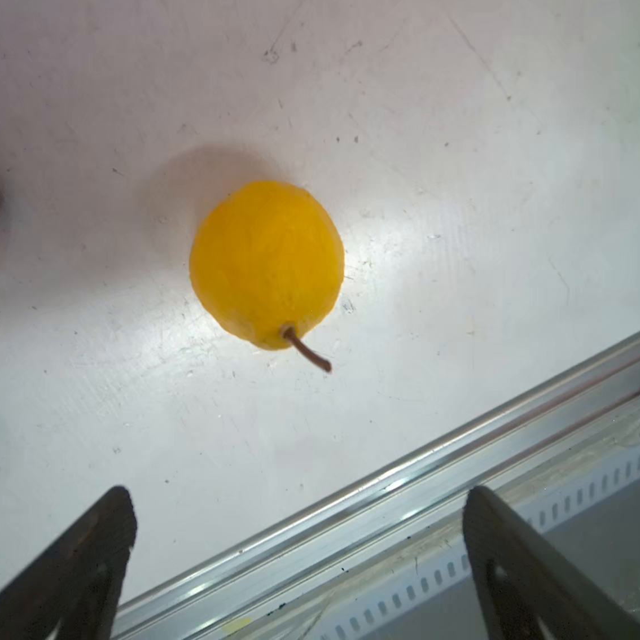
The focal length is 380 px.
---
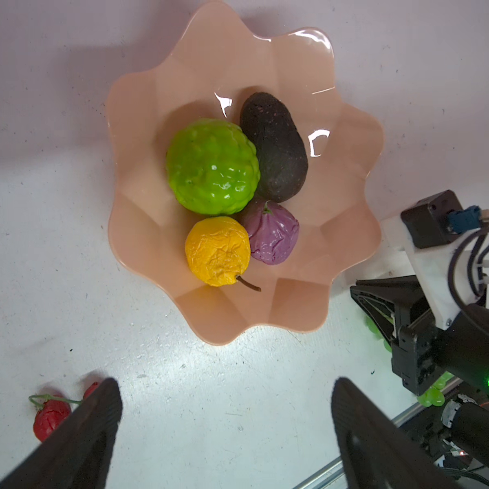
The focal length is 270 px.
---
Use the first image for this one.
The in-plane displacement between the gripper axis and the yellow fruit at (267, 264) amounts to 7 mm left and 46 mm up.
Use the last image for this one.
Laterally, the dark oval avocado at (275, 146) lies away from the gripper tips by 46 mm right.
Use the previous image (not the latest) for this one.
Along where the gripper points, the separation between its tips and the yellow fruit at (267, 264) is 39 mm.
